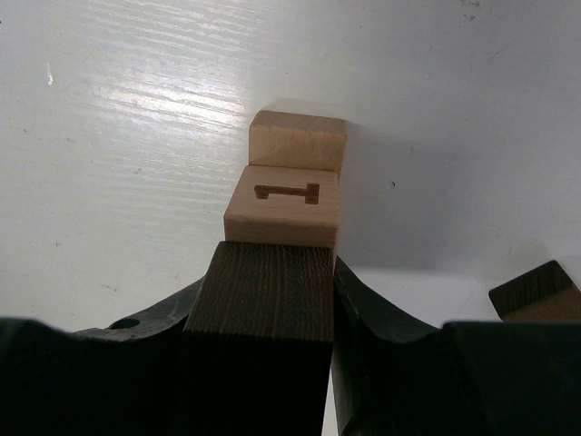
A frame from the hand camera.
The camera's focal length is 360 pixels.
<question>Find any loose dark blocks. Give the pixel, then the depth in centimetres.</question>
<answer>[536, 291], 14.1 centimeters</answer>
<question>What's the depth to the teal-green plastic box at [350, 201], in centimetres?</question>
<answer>No teal-green plastic box in view, so I can't say.</answer>
